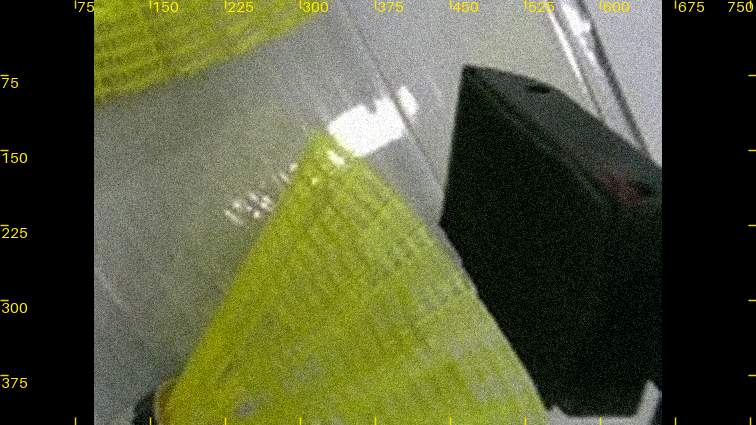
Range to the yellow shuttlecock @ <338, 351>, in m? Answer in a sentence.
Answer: I'd say 0.120 metres.
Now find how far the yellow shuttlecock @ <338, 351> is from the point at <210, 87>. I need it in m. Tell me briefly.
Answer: About 0.063 metres.
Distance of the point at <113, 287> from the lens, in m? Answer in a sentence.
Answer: Its depth is about 0.156 metres.
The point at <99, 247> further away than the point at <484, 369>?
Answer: Yes
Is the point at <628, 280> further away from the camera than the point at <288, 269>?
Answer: No
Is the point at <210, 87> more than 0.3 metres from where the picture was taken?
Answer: No
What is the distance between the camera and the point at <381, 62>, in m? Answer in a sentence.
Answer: It's roughly 0.166 metres from the lens.
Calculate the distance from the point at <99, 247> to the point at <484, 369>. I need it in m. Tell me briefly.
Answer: Approximately 0.083 metres.
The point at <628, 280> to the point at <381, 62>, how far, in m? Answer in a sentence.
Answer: My estimate is 0.092 metres.
